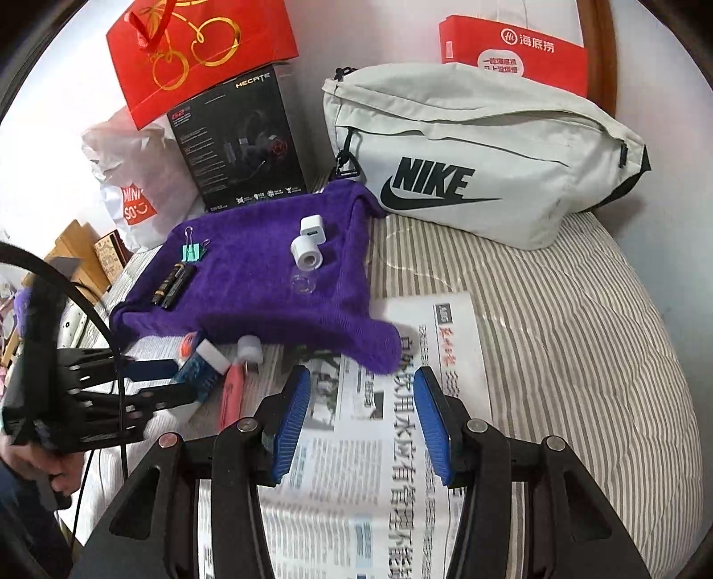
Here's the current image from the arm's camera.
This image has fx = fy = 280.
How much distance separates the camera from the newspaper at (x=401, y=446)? The newspaper at (x=401, y=446) is at a depth of 0.170 metres.
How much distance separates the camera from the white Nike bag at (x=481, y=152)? The white Nike bag at (x=481, y=152) is at a depth of 0.224 metres.
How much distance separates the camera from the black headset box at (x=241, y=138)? The black headset box at (x=241, y=138) is at a depth of 0.346 metres.
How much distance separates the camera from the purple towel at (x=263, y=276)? The purple towel at (x=263, y=276) is at a depth of 0.305 metres.
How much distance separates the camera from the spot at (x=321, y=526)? The spot at (x=321, y=526) is at a depth of 0.135 metres.
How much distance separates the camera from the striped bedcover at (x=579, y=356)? The striped bedcover at (x=579, y=356) is at a depth of 0.183 metres.
